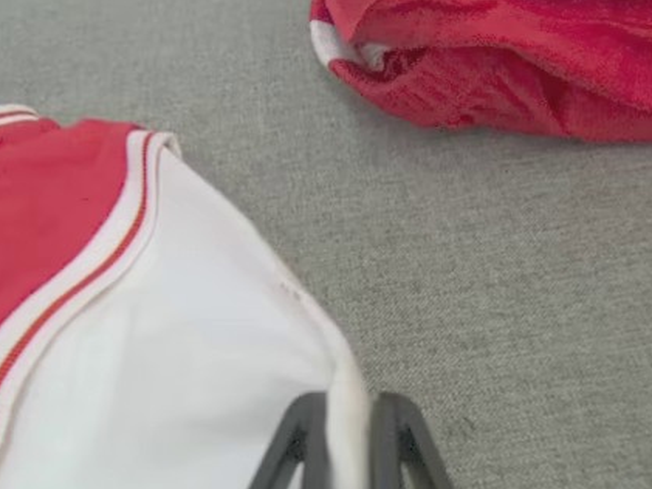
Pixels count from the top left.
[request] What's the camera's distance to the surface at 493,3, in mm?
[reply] 170mm
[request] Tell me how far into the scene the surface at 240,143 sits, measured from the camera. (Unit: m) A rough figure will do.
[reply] 0.22m
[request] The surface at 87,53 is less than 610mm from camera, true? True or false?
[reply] True
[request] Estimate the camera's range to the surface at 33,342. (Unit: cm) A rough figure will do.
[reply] 15cm
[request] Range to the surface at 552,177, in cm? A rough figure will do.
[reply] 20cm
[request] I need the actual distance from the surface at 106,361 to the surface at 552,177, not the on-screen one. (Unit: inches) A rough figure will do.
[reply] 5in
